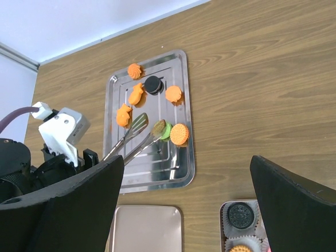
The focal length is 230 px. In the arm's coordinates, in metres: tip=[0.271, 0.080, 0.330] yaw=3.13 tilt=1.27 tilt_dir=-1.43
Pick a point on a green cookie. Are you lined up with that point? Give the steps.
Green cookie: pixel (167, 132)
Going straight down, the gripper lands at: (257, 199)
Offset right in the image ≈ -0.185 m
Offset up in the image ≈ 0.157 m
Image right, in the arm's axes = (cos(yaw), sin(yaw)) = (cos(3.13), sin(3.13)) = (-1.000, 0.012)
Image up, in the arm's axes = (-sin(yaw), cos(yaw)) = (-0.012, -1.000)
Move = offset right · image right + offset up · image up = -0.185 · (-1.000, 0.012) + 0.157 · (-0.012, -1.000) = (0.183, -0.159) m
New position = tip + move = (0.271, 0.080) + (0.183, -0.159) = (0.454, -0.079) m
Length of the move = √(0.183² + (-0.159)²) = 0.242 m
Lined up (within 0.02 m)? 0.242 ≥ 0.02, so no
